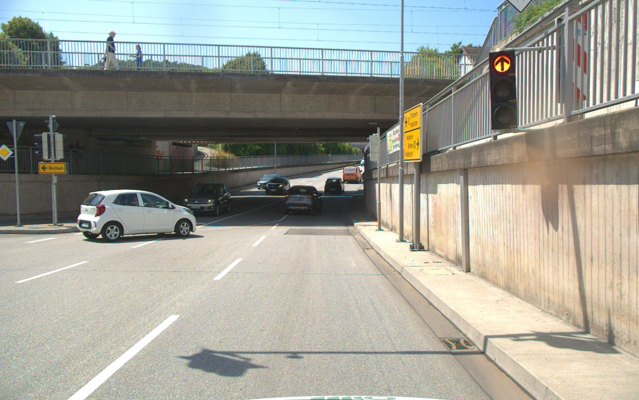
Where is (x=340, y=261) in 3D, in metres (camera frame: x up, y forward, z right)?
(-1.43, 12.45, 0.37)

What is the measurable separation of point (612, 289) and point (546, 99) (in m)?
2.49

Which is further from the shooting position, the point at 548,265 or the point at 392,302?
the point at 392,302

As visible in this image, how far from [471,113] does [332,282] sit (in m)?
3.80

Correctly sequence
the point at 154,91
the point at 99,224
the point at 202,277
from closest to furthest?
the point at 202,277 < the point at 99,224 < the point at 154,91

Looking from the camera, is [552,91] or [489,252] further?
[489,252]

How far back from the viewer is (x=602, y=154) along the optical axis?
4946 millimetres

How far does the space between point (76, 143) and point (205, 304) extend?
31.7 m

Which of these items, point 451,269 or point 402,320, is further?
point 451,269

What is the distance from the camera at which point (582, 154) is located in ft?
17.3

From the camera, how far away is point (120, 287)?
8787 mm

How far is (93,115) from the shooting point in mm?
25957

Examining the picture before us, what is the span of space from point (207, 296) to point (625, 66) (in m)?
6.06

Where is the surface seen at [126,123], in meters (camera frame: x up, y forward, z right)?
(3.87, 30.01, -11.09)

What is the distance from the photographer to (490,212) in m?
8.52

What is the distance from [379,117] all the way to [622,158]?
24024 mm

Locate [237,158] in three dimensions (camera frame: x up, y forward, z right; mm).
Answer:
(4679, 68908, -11252)

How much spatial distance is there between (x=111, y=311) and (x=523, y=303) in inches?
209

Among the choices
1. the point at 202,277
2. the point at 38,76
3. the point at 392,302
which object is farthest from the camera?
the point at 38,76

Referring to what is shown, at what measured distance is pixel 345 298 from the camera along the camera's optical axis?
8.04 meters

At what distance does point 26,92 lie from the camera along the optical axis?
25.3m

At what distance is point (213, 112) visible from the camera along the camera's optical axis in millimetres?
26992

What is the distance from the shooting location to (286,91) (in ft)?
88.3
